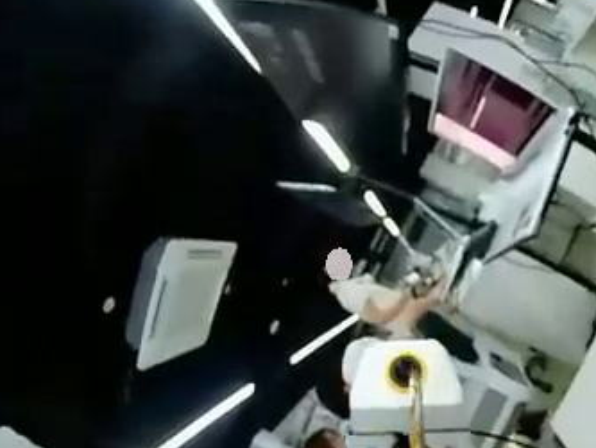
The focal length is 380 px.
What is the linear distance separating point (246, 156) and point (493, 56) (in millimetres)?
2783

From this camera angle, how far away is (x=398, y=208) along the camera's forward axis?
16.366 feet

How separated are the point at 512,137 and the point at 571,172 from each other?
3.944 feet

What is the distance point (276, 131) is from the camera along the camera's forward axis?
3172 millimetres

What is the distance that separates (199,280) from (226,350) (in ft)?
4.808

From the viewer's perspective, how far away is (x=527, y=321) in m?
1.460

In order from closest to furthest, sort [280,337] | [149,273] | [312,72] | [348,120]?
[312,72] → [348,120] → [149,273] → [280,337]

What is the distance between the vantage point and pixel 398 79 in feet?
2.102

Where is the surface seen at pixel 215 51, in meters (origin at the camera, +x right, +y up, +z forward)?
(-0.614, 1.144, 2.291)

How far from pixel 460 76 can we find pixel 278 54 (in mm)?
365

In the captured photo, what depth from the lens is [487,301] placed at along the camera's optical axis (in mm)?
1528

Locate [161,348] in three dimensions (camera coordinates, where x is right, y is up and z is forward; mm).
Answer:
(-1055, -822, 2596)

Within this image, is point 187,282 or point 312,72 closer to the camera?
point 312,72

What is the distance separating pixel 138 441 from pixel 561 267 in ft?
11.826

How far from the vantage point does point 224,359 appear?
12.828 feet

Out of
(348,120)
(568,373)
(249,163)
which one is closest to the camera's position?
(348,120)

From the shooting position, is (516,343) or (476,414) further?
(516,343)

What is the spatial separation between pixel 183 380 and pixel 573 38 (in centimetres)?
470.6

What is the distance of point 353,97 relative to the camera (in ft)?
2.635

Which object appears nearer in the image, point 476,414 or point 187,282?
point 476,414

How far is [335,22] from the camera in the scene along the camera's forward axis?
547 millimetres

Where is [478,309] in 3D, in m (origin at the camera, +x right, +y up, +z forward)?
(0.813, -0.372, 1.538)

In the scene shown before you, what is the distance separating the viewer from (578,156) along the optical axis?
1484 mm
